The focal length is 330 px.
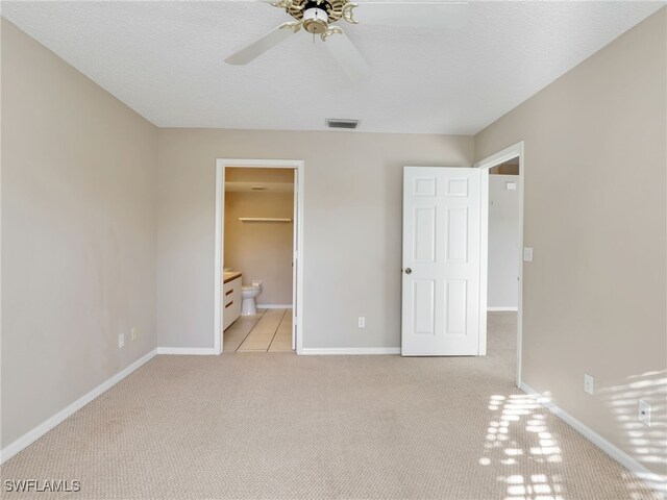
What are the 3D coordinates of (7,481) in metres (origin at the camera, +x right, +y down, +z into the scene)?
(-1.67, 1.19, 1.71)

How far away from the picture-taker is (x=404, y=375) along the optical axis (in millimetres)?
3166

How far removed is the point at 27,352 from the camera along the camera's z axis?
2025mm

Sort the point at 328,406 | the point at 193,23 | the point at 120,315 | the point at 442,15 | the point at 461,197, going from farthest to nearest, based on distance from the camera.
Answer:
the point at 461,197
the point at 120,315
the point at 328,406
the point at 193,23
the point at 442,15

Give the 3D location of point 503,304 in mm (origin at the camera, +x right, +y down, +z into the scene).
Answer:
(3032, 974, 5934)

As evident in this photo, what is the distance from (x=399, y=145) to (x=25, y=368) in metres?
3.67

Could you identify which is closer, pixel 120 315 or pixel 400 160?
pixel 120 315

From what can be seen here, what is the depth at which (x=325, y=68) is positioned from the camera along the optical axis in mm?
2375

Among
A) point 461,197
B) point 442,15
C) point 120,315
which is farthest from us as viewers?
point 461,197

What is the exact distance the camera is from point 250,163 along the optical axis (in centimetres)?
367

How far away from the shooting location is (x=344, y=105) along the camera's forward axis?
303 cm

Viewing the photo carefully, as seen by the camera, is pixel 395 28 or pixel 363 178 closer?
pixel 395 28

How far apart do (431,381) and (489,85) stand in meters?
2.53

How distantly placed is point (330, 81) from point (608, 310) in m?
2.44

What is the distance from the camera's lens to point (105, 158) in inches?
109

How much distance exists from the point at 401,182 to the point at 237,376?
8.65ft

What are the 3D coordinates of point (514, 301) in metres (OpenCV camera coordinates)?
(3.21, 0.92, 5.93)

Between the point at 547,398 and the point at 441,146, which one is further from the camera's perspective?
the point at 441,146

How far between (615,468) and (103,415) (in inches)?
128

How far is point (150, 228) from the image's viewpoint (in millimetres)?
3514

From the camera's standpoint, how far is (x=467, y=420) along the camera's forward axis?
2.36 metres

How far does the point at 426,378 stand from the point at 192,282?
2.63 meters

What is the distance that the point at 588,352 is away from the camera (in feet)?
7.11
